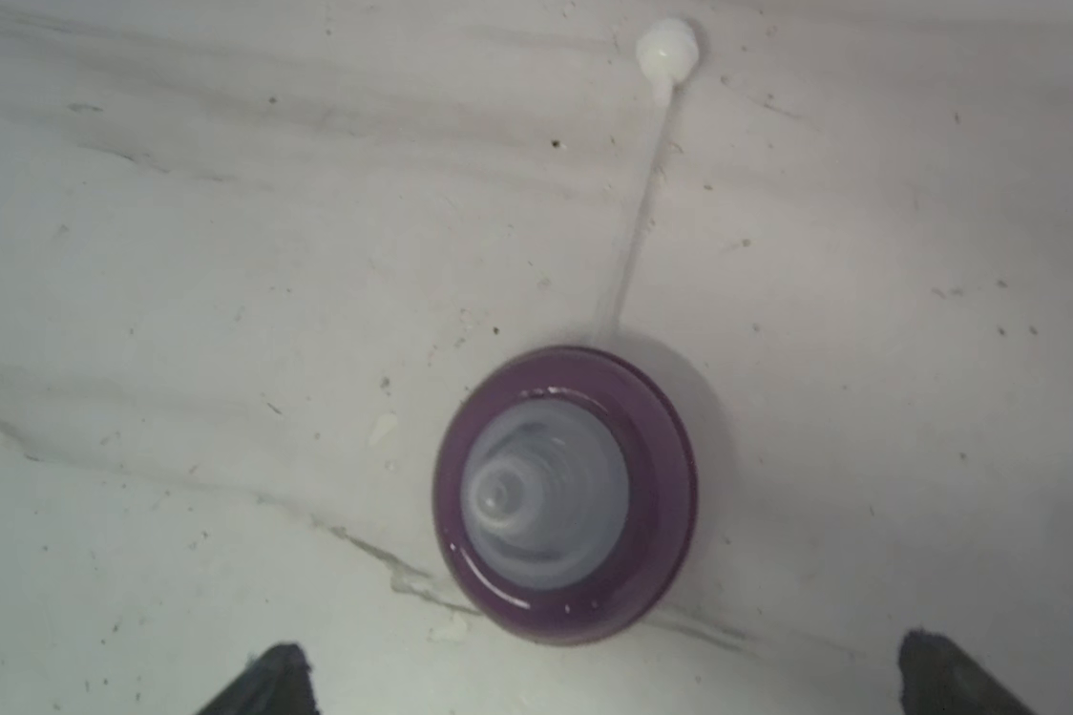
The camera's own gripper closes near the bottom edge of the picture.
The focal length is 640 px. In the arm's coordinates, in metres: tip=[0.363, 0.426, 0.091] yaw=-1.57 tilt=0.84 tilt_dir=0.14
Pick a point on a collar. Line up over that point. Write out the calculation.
Collar: pixel (569, 494)
Going straight down, the gripper lands at: (647, 635)
Error right in the picture ≈ -0.014 m
Error up in the picture ≈ 0.028 m
Picture right, in the arm's axes = (cos(yaw), sin(yaw)) = (cos(-1.57), sin(-1.57)) = (0.001, -1.000)
Picture up, in the arm's axes = (-sin(yaw), cos(yaw)) = (1.000, 0.001)
Move = error right × picture right + error up × picture up = -0.014 × (0.001, -1.000) + 0.028 × (1.000, 0.001) = (0.028, 0.014) m
Goal = tip + move = (0.363, 0.426) + (0.028, 0.014) = (0.391, 0.440) m
Distance to move = √(0.028² + 0.014²) = 0.031 m
Lined up already (within 0.02 m)? 0.031 ≥ 0.02, so no
